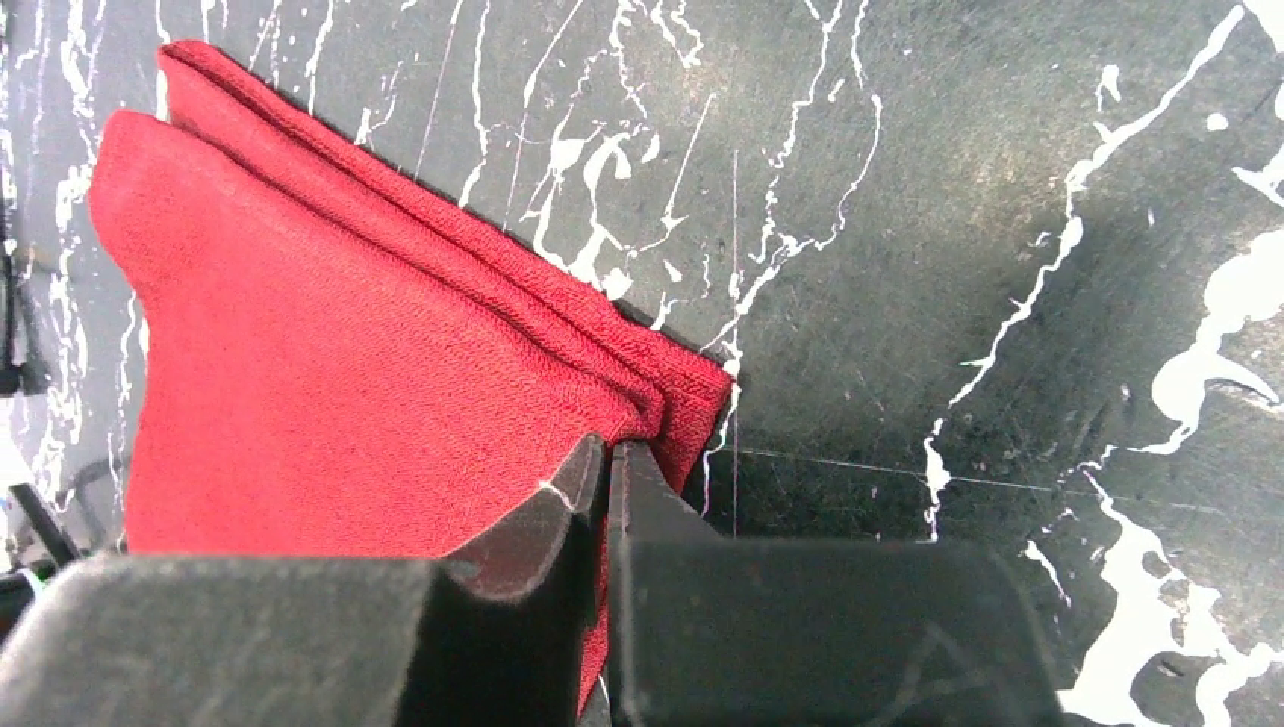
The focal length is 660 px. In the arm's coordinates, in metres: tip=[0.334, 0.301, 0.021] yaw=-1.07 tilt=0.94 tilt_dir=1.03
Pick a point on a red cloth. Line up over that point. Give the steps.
Red cloth: at (389, 364)
Going straight down, the gripper lands at: (625, 442)
Error right in the image ≈ -0.084 m
Error up in the image ≈ 0.015 m
Image right, in the arm's axes = (cos(yaw), sin(yaw)) = (cos(-1.07), sin(-1.07)) = (0.480, -0.877)
Image up, in the arm's axes = (-sin(yaw), cos(yaw)) = (0.877, 0.480)
Move = error right × image right + error up × image up = -0.084 × (0.480, -0.877) + 0.015 × (0.877, 0.480) = (-0.027, 0.081) m
Target = tip + move = (0.334, 0.301) + (-0.027, 0.081) = (0.307, 0.382) m
Distance to move = √((-0.027)² + 0.081²) = 0.085 m
Lined up to begin with (within 0.02 m)? 0.085 ≥ 0.02, so no
